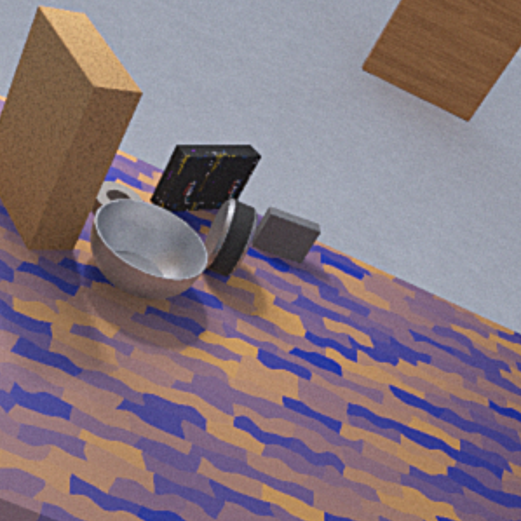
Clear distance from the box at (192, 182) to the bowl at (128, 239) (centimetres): 8.0 cm
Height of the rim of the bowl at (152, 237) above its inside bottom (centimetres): 5.1 cm
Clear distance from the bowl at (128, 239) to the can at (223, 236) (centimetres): 2.2 cm
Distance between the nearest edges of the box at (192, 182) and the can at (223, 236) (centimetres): 5.4 cm
